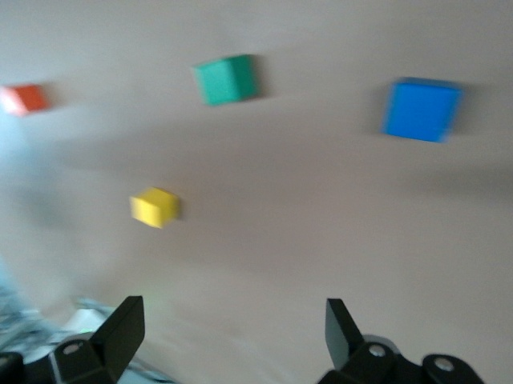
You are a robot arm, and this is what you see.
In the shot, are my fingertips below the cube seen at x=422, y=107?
Yes.
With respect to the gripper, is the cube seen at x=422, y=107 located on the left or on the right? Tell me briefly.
Right!
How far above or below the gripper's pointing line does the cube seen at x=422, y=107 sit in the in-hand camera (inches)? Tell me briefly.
Approximately 4.9 inches up.
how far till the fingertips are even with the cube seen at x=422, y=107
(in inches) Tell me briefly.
Close to 5.1 inches.
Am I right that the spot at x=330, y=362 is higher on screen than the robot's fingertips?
No.
